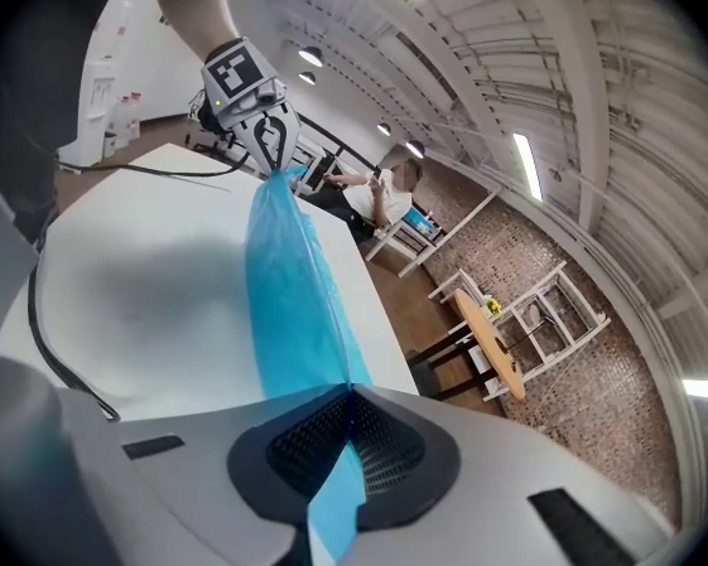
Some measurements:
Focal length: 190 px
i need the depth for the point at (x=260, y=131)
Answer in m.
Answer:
0.228 meters
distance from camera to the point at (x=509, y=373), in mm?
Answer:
989 millimeters
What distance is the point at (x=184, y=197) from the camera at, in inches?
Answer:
10.2 inches
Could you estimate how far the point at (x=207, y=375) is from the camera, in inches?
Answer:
5.7 inches
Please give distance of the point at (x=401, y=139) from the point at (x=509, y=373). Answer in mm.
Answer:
7354 millimeters
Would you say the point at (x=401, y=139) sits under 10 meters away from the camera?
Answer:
yes
